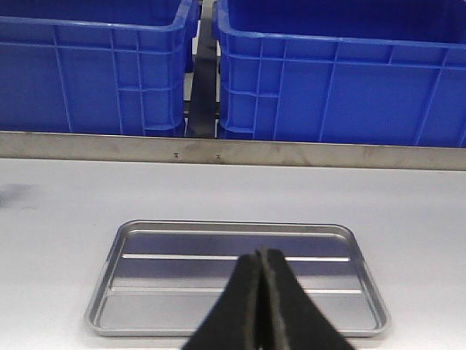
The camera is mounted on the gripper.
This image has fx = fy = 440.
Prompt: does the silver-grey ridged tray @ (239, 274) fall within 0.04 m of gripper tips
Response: Yep

